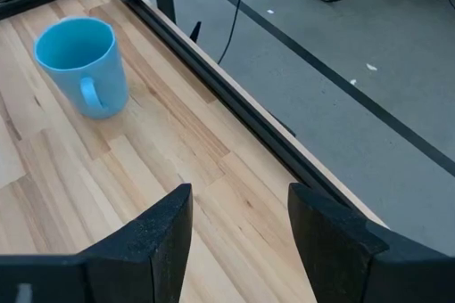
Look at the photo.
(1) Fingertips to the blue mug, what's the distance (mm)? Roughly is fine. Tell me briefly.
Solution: Estimated at 350 mm.
